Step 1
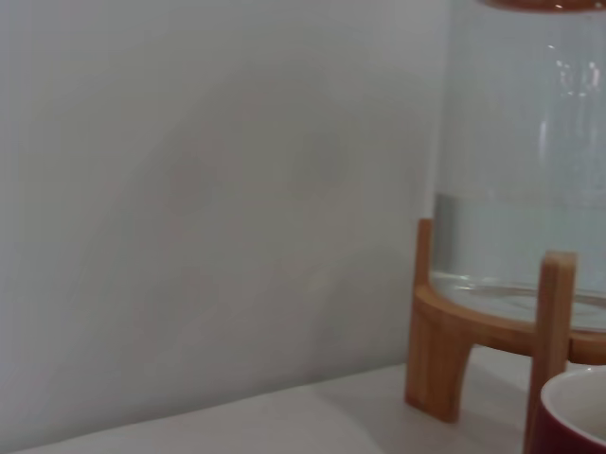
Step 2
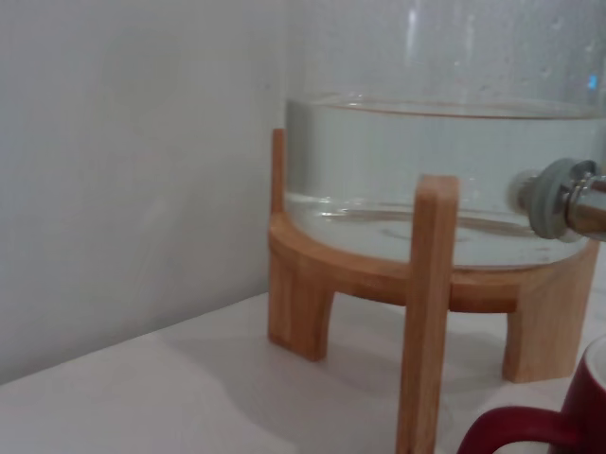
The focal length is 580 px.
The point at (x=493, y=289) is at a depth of twenty-two centimetres.
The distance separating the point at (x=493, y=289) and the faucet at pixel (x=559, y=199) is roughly four centimetres.
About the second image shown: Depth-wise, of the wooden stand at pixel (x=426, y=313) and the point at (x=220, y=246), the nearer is the wooden stand at pixel (x=426, y=313).
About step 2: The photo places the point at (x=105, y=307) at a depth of thirty-seven centimetres.
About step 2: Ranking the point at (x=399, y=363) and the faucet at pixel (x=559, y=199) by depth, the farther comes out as the point at (x=399, y=363).
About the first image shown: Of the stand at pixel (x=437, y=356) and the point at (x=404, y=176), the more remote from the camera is the point at (x=404, y=176).
